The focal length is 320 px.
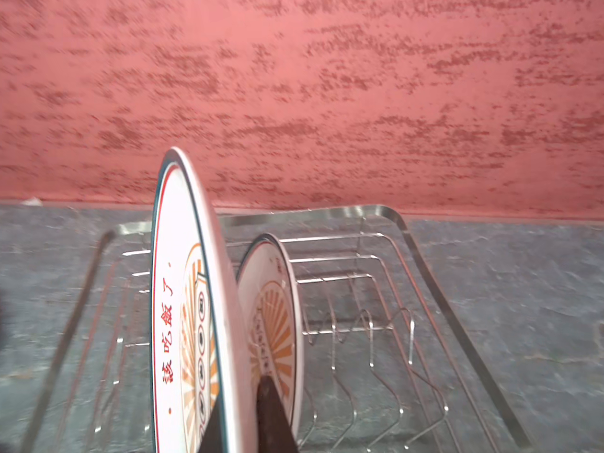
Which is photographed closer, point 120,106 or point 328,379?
point 328,379

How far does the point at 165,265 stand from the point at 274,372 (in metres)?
0.105

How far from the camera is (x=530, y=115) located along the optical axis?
0.441m

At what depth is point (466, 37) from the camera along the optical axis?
1.223 feet

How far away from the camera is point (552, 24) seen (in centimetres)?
37.3

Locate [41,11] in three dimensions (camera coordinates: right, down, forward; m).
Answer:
(-0.299, -0.233, 0.314)

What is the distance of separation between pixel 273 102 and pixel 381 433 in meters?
0.350

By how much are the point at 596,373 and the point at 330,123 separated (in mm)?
360

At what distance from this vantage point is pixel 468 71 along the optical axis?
39.8cm

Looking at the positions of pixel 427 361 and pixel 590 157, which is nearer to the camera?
pixel 427 361

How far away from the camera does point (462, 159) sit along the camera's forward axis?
0.479 metres

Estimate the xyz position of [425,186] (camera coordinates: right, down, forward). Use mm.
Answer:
(172, -56, 510)

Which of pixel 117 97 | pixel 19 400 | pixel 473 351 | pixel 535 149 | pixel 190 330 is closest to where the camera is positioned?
pixel 190 330

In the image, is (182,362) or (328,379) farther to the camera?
(328,379)

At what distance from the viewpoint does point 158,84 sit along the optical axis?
0.380 m

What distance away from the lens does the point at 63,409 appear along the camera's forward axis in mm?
289

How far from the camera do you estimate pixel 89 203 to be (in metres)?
0.506

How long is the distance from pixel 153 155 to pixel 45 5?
0.207m

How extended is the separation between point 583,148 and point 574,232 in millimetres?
106

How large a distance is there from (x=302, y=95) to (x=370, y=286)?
237 mm

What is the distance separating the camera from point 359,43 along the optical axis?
0.366 m

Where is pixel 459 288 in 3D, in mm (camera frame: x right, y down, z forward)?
(183, 69, 436)

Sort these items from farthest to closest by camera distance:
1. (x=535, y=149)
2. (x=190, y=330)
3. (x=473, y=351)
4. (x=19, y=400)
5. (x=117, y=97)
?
(x=535, y=149) → (x=117, y=97) → (x=19, y=400) → (x=473, y=351) → (x=190, y=330)
